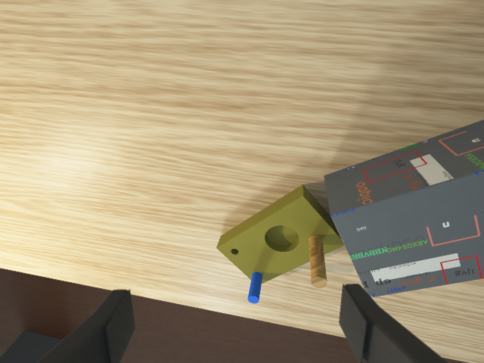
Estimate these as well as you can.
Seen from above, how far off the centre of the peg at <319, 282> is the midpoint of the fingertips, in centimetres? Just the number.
9.4
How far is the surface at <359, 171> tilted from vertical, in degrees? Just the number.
0
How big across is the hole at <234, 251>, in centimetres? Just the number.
1.0
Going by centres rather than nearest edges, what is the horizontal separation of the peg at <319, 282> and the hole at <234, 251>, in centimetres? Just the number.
9.6
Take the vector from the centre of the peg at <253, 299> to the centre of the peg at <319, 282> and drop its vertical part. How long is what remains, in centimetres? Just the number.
9.2
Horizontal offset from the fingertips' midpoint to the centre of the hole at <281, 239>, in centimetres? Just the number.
8.2
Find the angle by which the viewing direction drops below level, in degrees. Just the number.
59
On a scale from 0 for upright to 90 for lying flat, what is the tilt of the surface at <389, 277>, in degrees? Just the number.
90
